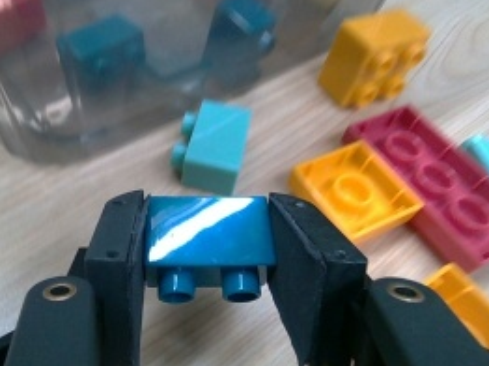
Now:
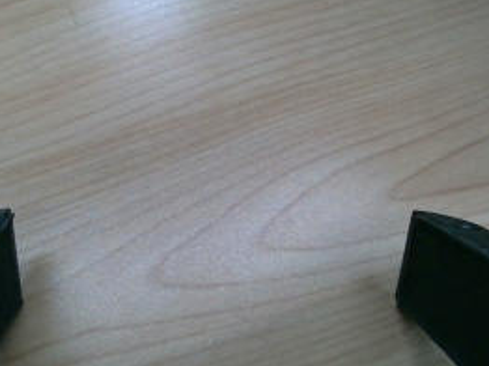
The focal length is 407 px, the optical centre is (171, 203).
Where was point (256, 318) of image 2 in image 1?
out of view
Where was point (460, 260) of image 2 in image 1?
on the gripper
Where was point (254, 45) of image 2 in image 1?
out of view
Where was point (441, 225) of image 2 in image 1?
on the gripper
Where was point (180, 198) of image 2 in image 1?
out of view
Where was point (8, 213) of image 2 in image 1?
on the gripper
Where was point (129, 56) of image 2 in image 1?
out of view
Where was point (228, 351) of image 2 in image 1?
out of view
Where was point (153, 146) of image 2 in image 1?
out of view
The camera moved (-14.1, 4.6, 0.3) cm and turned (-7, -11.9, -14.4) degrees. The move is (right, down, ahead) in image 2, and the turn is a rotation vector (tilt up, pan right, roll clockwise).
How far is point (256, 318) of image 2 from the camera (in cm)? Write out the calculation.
Same point in image 1: out of view, so can't triangulate
Depth by eye ≈ 9.6 cm
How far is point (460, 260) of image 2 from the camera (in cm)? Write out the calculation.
Same point in image 1: it moves with the camera, so can't triangulate
Depth by eye ≈ 6.8 cm
